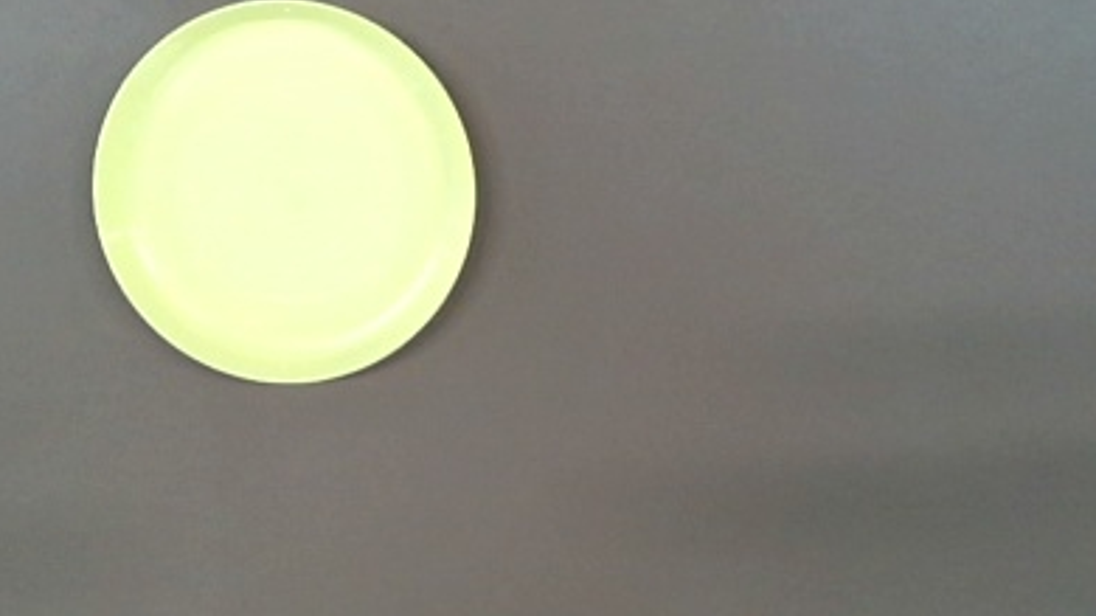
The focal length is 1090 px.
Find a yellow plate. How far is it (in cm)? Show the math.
Position in the image: (282, 195)
Edges: (94, 191), (476, 191)
Size in the image = 476 - 94 = 382 px
True size ≈ 18.5 cm
Depth = focal length · true size / size in the image = 1090 · 18.5 / 382 = 52.8 cm
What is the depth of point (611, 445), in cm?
55.5
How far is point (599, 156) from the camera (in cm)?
52.9
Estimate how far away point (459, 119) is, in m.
0.52
